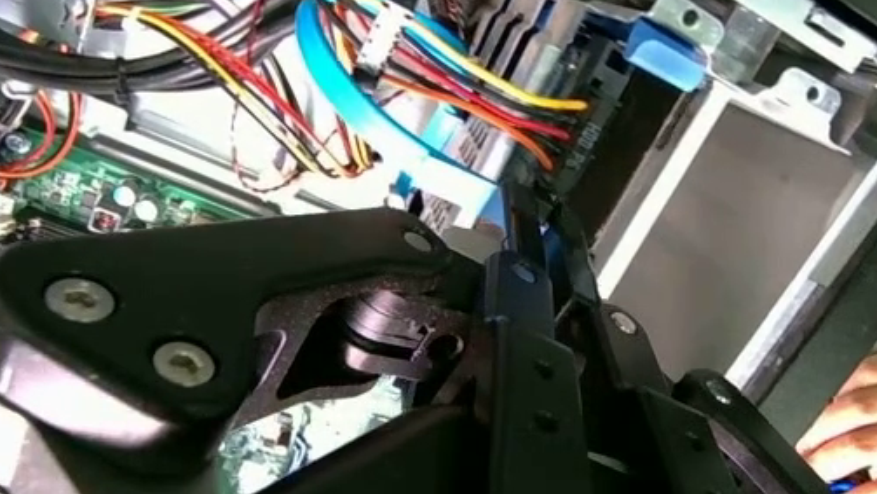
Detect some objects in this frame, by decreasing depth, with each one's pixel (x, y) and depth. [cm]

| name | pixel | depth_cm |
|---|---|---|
| green circuit board | [89, 191] | 28.1 |
| blue plastic latch | [649, 48] | 14.5 |
| white cable connector | [387, 28] | 13.5 |

